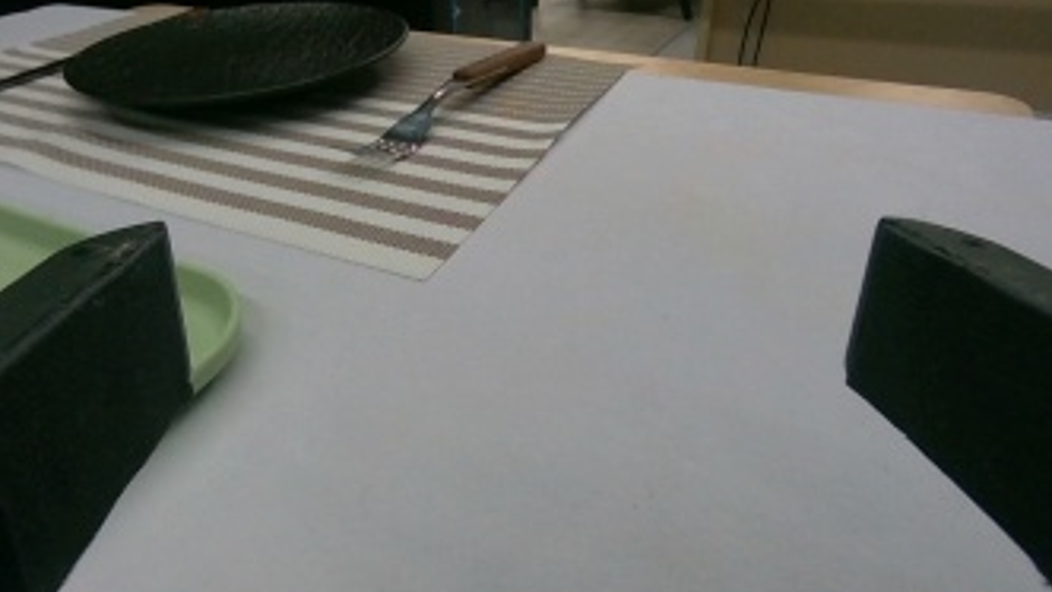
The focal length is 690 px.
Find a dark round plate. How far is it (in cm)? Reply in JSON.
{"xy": [251, 52], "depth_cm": 46.4}
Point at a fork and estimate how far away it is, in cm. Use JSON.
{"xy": [407, 137], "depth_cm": 35.2}
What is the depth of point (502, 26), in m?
2.005
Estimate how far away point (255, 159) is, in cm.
33.9
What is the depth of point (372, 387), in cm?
20.2
